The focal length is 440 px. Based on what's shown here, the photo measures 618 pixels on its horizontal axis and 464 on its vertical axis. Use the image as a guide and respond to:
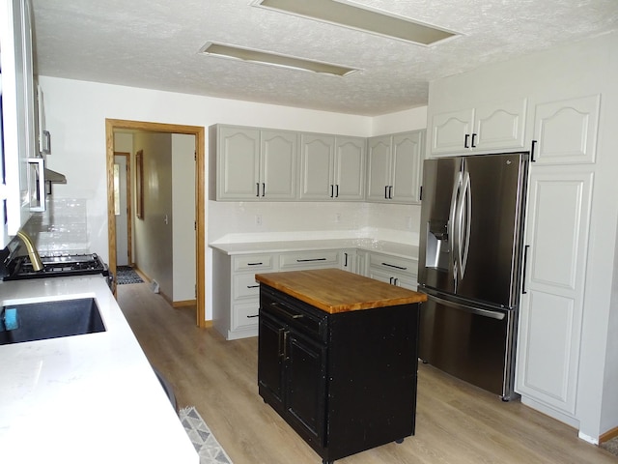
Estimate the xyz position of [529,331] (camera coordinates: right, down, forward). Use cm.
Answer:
(147, 66, 293)

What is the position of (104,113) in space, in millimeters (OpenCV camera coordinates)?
(-1844, -1068, 3969)

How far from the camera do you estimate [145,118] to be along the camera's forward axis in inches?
163

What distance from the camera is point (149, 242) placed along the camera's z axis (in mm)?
6648

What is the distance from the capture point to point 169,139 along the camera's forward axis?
5.32 metres

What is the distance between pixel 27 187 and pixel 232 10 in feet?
5.33

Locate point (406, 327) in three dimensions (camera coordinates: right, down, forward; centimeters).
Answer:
(53, 52, 241)

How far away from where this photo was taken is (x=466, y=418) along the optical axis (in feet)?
9.45

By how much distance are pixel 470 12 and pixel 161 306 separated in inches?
180

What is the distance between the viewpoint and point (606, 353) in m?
2.54

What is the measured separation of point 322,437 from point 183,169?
390 centimetres

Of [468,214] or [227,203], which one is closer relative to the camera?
[468,214]

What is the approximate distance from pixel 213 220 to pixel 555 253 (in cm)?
316

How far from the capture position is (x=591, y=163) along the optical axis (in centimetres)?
254

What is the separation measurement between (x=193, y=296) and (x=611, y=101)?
15.3 ft

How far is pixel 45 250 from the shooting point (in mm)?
3660

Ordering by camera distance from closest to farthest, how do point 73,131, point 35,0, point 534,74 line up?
point 35,0, point 534,74, point 73,131

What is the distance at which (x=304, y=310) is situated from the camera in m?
2.38

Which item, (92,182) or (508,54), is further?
(92,182)

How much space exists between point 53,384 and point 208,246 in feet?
11.1

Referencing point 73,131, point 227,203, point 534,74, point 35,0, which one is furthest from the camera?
point 227,203

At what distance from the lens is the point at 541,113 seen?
2.80m

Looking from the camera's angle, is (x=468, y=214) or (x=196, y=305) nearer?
(x=468, y=214)
